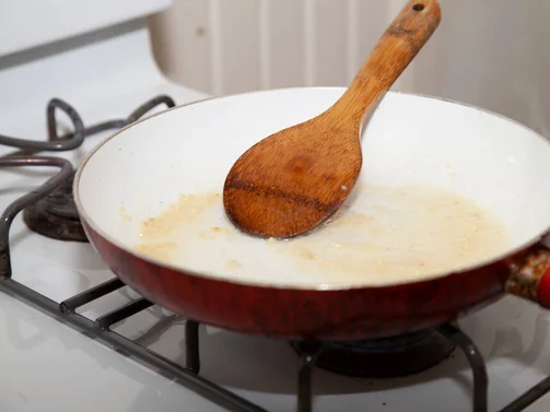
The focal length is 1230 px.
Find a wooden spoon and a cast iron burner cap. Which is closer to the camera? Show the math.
Wooden spoon: at (322, 142), depth ≈ 75.8 cm
Cast iron burner cap: at (383, 354), depth ≈ 65.5 cm
Compare the depths: 65.5 < 75.8
Closer to the camera: cast iron burner cap
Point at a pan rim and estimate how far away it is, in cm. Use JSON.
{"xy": [323, 287], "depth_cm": 55.5}
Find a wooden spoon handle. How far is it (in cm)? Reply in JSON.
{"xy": [389, 57], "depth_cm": 78.8}
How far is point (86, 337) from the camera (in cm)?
67.0
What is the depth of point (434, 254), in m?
0.69
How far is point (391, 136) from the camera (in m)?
0.82
